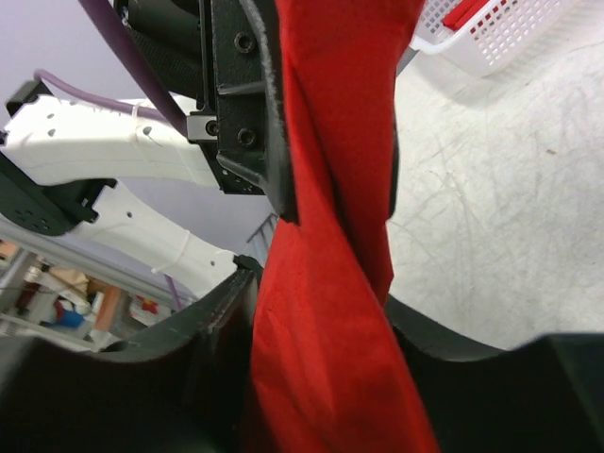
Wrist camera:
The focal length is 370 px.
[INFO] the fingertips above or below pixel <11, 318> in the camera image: Above
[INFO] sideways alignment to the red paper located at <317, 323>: Right 6 millimeters
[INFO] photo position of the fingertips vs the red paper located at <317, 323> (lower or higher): Higher
